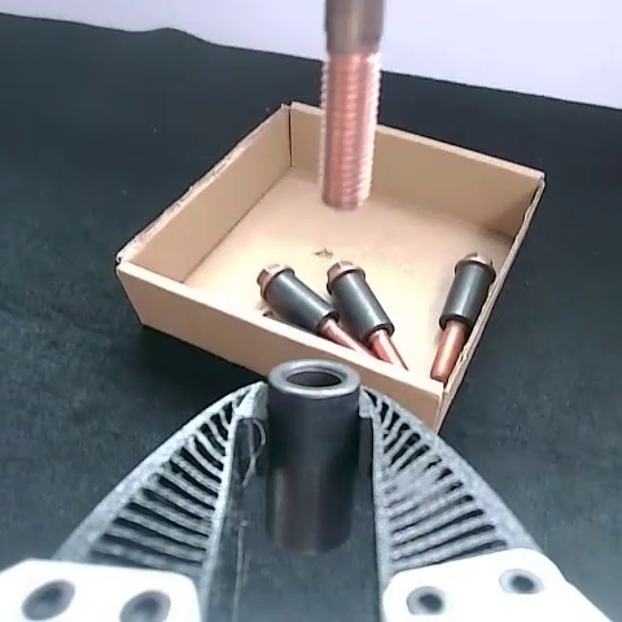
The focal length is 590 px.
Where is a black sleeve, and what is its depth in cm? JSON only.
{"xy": [312, 468], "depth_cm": 11.9}
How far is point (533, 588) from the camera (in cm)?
7.7
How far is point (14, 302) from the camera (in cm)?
30.7
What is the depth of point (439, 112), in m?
0.440
